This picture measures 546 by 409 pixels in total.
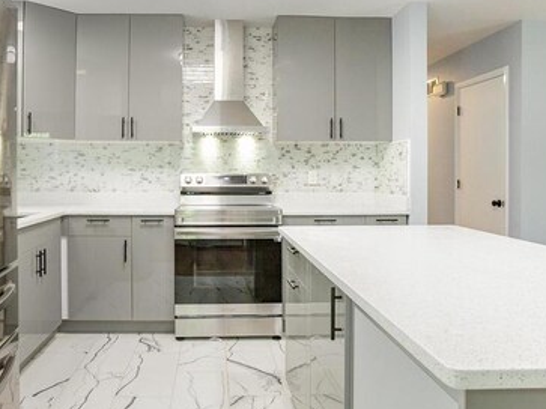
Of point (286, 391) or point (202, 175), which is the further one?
point (202, 175)

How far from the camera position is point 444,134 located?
17.6 ft

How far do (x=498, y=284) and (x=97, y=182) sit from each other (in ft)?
11.0

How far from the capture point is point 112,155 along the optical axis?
377 centimetres

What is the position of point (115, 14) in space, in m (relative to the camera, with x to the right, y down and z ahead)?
(-1.28, -1.54, 3.39)

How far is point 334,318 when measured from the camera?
53.9 inches

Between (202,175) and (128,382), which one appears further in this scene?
(202,175)

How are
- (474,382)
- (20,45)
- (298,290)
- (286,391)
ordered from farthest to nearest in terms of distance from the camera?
1. (20,45)
2. (286,391)
3. (298,290)
4. (474,382)

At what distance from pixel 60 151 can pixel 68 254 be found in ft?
3.33

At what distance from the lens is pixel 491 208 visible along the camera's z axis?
450 centimetres

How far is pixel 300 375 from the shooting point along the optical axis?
1.99 meters

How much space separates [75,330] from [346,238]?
242 centimetres

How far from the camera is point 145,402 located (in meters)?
2.37

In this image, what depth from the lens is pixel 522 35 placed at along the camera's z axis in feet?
12.9

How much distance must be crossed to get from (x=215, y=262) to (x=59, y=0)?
227 cm

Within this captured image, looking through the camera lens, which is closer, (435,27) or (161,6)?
(161,6)

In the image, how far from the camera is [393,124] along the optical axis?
149 inches

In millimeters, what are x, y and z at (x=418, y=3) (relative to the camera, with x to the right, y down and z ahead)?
(1090, -1526, 3384)

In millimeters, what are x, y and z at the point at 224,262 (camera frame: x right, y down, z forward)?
(-365, 415, 3272)

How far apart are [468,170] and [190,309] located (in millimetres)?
3275

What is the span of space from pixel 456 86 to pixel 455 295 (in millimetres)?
4511

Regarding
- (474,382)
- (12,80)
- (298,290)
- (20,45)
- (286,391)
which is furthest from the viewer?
(20,45)

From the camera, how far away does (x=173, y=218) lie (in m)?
3.28
